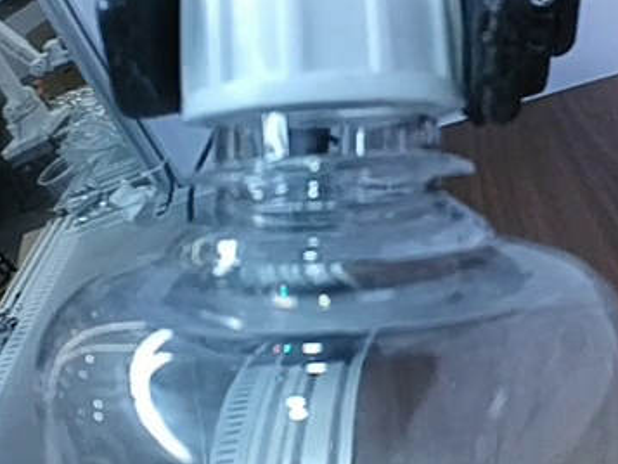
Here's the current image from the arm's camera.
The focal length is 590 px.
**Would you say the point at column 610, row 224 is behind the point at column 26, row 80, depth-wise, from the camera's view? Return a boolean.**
False

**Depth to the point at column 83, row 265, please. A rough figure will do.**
779 mm.

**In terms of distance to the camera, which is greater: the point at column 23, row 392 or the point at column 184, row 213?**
The point at column 184, row 213.

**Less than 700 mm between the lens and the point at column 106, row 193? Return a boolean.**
False

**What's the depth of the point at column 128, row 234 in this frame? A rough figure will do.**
782 mm.

